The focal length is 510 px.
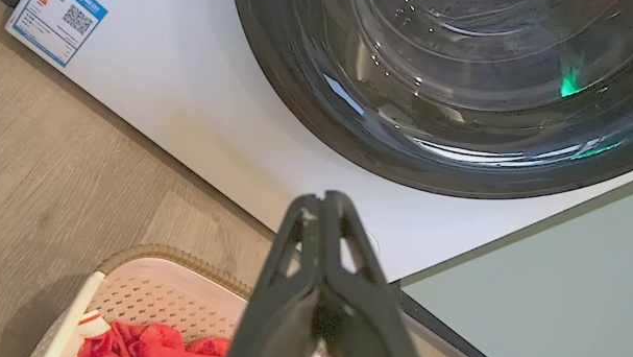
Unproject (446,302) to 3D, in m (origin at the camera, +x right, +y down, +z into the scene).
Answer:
(0.211, 0.199, 0.830)

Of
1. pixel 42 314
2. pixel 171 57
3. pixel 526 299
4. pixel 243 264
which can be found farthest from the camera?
pixel 526 299

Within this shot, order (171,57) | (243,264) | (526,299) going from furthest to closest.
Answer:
1. (526,299)
2. (243,264)
3. (171,57)

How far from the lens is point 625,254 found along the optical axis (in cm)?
68.7

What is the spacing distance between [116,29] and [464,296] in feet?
2.063

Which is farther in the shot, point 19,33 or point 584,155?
point 19,33

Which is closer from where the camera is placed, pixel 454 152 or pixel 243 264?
pixel 454 152

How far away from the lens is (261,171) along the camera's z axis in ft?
2.171

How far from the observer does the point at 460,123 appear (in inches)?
20.95

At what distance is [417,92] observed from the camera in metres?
0.525

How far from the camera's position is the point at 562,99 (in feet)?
1.650

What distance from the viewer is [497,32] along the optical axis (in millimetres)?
494

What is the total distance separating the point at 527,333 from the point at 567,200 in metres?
0.351

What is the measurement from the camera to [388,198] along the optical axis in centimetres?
65.4

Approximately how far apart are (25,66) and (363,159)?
420 mm

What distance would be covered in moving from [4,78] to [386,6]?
1.450ft

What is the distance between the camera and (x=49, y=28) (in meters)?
0.566

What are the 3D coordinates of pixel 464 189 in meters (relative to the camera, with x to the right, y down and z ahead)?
(0.165, 0.012, 0.564)

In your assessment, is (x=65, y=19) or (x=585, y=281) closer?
(x=65, y=19)

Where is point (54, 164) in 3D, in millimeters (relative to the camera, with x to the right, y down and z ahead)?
(-296, -16, 586)

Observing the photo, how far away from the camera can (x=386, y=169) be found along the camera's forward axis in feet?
1.854

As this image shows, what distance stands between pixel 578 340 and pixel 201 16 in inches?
31.26

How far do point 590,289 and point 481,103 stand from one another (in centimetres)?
41.0
